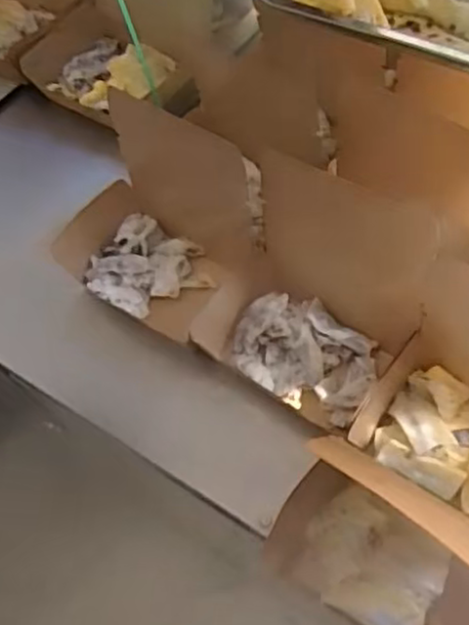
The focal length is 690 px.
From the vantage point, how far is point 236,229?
700 millimetres

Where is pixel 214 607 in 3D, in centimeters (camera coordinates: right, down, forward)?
(-3.2, 56.3, 135.2)

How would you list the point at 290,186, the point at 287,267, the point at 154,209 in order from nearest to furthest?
the point at 290,186 < the point at 287,267 < the point at 154,209

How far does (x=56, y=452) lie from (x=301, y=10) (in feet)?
3.549

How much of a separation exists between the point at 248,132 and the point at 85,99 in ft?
0.791

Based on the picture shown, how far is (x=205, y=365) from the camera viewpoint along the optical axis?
716mm

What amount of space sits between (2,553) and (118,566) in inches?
8.39

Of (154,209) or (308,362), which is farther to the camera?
(154,209)

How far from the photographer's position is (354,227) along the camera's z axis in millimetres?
624

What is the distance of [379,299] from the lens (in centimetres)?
67.3

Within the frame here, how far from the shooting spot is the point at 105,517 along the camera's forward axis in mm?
1382

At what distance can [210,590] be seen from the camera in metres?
1.360

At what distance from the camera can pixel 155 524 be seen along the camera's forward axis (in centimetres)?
138.9

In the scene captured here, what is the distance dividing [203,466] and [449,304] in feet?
0.925

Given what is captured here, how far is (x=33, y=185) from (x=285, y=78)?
15.30 inches

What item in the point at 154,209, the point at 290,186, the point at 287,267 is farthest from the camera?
the point at 154,209

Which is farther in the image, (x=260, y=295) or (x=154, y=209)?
(x=154, y=209)

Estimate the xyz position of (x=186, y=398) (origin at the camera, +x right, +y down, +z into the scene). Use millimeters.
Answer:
(-45, 86, 706)

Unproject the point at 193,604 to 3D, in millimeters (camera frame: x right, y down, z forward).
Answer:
(-71, 558, 1359)

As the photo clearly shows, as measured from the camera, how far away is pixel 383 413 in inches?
25.06

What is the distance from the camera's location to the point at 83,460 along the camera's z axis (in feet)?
4.545

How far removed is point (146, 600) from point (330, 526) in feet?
2.949

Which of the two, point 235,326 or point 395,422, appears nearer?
point 395,422
